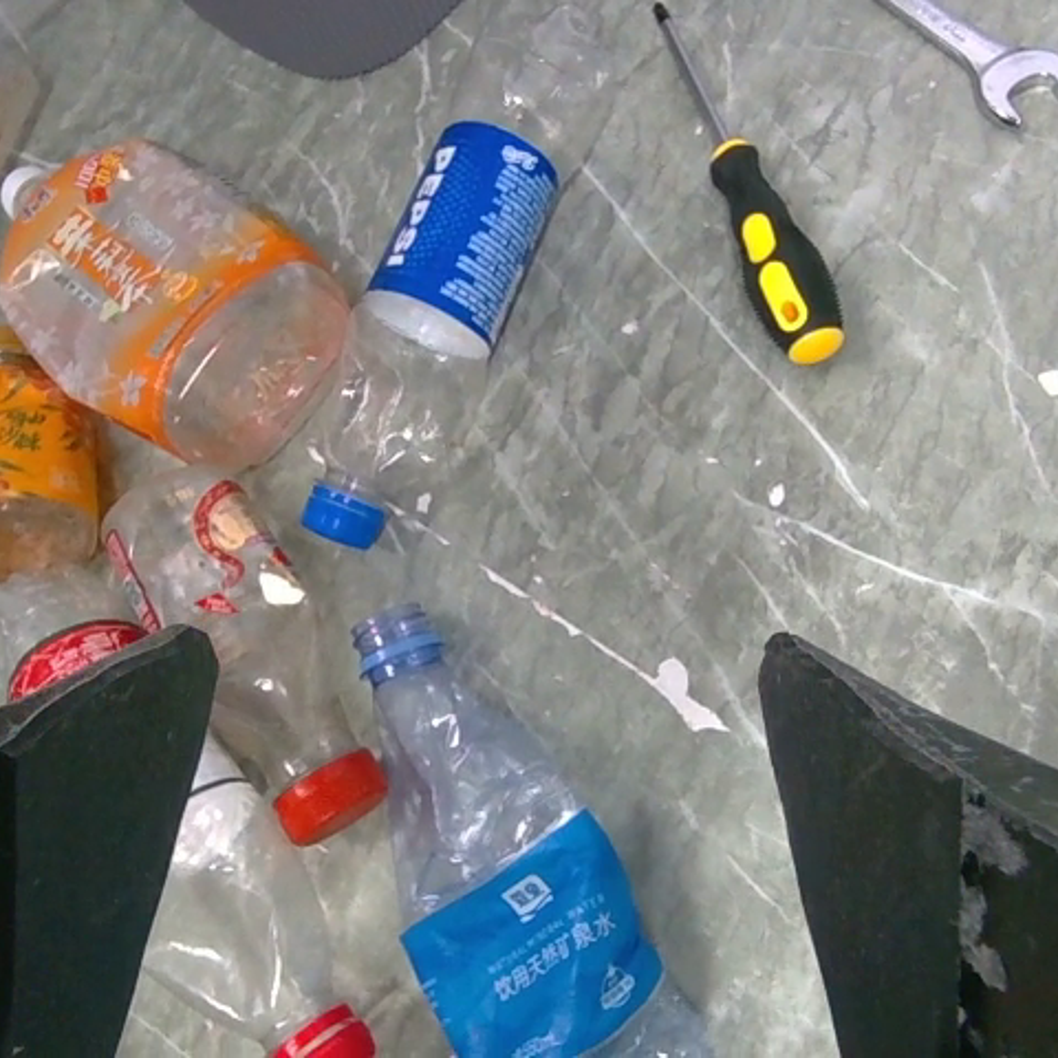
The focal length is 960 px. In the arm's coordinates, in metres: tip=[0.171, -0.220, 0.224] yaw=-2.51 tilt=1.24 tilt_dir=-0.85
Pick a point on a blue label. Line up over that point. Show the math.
Blue label: pixel (534, 957)
Spot straight below the gripper: (648, 773)
Gap right in the picture ≈ -0.034 m
Gap up in the picture ≈ -0.060 m
Picture right, in the arm's axes = (cos(yaw), sin(yaw)) = (cos(-2.51), sin(-2.51)) = (-0.807, -0.590)
Picture up, in the arm's axes = (-sin(yaw), cos(yaw)) = (0.590, -0.807)
Move = gap right × picture right + gap up × picture up = -0.034 × (-0.807, -0.590) + (-0.060) × (0.590, -0.807) = (-0.008, 0.068) m
Target = tip + move = (0.171, -0.220) + (-0.008, 0.068) = (0.163, -0.152) m
Length of the move = √((-0.008)² + 0.068²) = 0.068 m
Already lined up (within 0.02 m)? 0.068 ≥ 0.02, so no
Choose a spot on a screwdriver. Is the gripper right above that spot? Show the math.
Screwdriver: pixel (781, 263)
Spot straight below the gripper: (648, 773)
Gap right in the picture ≈ 0.060 m
Gap up in the picture ≈ 0.182 m
Picture right, in the arm's axes = (cos(yaw), sin(yaw)) = (cos(-2.51), sin(-2.51)) = (-0.807, -0.590)
Picture up, in the arm's axes = (-sin(yaw), cos(yaw)) = (0.590, -0.807)
Move = gap right × picture right + gap up × picture up = 0.060 × (-0.807, -0.590) + 0.182 × (0.590, -0.807) = (0.059, -0.182) m
Target = tip + move = (0.171, -0.220) + (0.059, -0.182) = (0.230, -0.402) m
Length of the move = √(0.059² + (-0.182)²) = 0.191 m
Lined up (within 0.02 m)? 0.191 ≥ 0.02, so no
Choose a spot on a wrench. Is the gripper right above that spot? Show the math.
Wrench: pixel (1008, 67)
Spot straight below the gripper: (648, 773)
Gap right in the picture ≈ 0.156 m
Gap up in the picture ≈ 0.271 m
Picture right, in the arm's axes = (cos(yaw), sin(yaw)) = (cos(-2.51), sin(-2.51)) = (-0.807, -0.590)
Picture up, in the arm's axes = (-sin(yaw), cos(yaw)) = (0.590, -0.807)
Move = gap right × picture right + gap up × picture up = 0.156 × (-0.807, -0.590) + 0.271 × (0.590, -0.807) = (0.034, -0.311) m
Target = tip + move = (0.171, -0.220) + (0.034, -0.311) = (0.205, -0.531) m
Length of the move = √(0.034² + (-0.311)²) = 0.313 m
Lined up (within 0.02 m)? 0.313 ≥ 0.02, so no
